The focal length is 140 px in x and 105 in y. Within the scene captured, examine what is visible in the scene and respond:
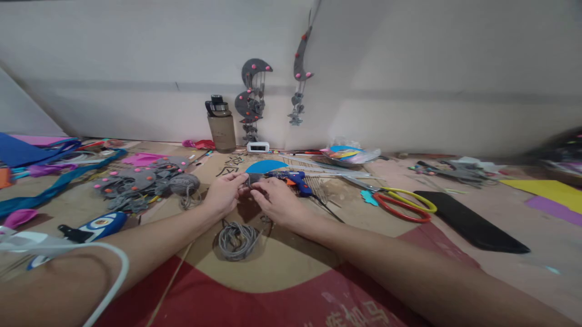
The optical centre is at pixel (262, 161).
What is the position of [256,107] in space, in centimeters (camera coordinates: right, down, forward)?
(-1.9, -21.4, 42.8)

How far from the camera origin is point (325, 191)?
36.7cm

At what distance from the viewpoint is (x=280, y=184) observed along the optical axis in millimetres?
280

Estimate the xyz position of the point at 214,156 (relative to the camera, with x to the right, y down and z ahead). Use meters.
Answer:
(-0.177, -0.027, 0.524)

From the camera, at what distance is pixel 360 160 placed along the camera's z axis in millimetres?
428

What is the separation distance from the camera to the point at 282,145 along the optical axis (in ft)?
1.909

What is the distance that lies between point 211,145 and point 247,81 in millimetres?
320

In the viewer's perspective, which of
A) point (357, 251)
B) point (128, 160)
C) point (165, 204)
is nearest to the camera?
point (357, 251)

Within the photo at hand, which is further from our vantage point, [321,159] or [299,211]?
[321,159]

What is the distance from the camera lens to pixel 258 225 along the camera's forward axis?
0.865 ft

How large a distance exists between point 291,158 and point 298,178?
0.162 m

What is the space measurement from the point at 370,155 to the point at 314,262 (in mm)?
404

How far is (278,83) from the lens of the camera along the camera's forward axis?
0.423m

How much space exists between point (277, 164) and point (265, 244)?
0.196 metres

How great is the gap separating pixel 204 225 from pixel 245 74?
48.6 centimetres

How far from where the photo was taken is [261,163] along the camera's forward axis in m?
0.324

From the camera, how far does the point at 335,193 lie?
0.361 meters

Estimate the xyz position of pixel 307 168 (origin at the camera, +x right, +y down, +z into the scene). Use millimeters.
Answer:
(145, 28, 463)

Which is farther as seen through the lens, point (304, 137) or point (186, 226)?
point (304, 137)

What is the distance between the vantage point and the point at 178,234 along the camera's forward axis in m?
0.205

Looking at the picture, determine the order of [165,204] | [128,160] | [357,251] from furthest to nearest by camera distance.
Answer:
[128,160] → [165,204] → [357,251]

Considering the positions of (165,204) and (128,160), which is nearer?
(165,204)

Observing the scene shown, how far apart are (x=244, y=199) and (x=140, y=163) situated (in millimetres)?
383
